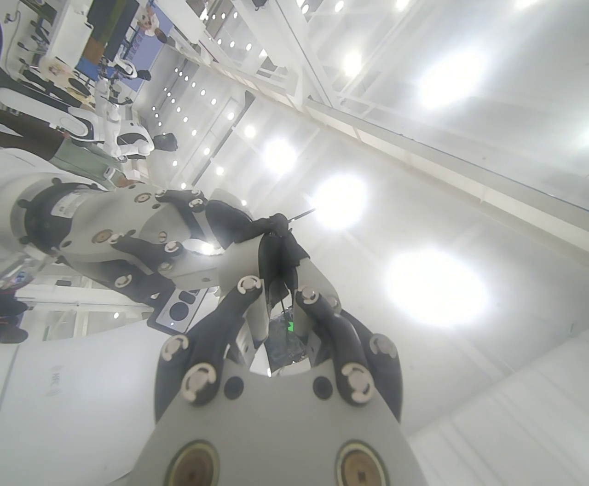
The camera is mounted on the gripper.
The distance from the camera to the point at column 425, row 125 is 3.4 m.
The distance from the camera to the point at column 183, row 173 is 6.5 m.
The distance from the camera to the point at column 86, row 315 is 5.0 m.
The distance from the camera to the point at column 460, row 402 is 3.4 m.
